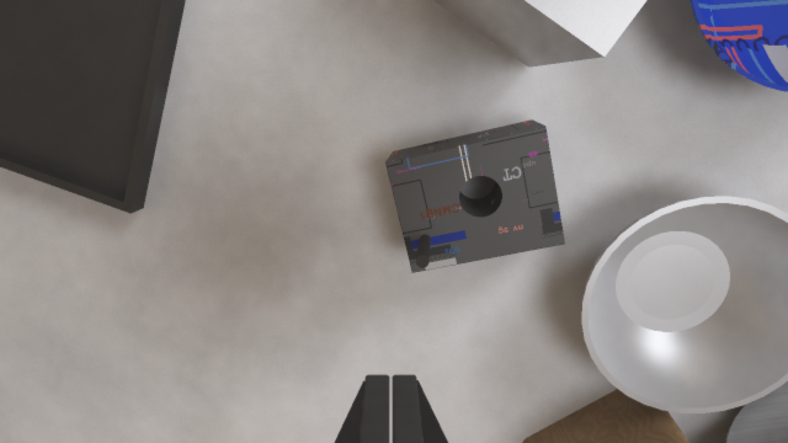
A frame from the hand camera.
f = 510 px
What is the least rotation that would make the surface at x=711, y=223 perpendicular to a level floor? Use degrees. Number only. 45
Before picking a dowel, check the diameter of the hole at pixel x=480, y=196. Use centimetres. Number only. 1.9
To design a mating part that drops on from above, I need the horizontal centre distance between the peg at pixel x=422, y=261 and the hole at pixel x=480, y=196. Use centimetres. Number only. 3.2
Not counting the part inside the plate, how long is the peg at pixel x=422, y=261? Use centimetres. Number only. 3.0
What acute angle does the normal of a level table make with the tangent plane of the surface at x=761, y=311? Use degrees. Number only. 38
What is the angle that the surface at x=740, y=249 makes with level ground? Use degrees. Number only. 43
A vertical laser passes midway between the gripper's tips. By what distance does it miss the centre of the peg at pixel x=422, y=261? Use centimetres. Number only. 2.4
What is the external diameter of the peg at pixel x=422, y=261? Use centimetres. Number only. 0.5
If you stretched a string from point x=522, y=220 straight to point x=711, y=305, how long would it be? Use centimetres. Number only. 12.1
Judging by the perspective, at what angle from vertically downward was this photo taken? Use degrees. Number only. 16
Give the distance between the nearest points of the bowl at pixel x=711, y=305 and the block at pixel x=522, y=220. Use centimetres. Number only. 1.7
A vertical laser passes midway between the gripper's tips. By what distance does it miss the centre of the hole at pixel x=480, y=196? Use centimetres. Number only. 5.4
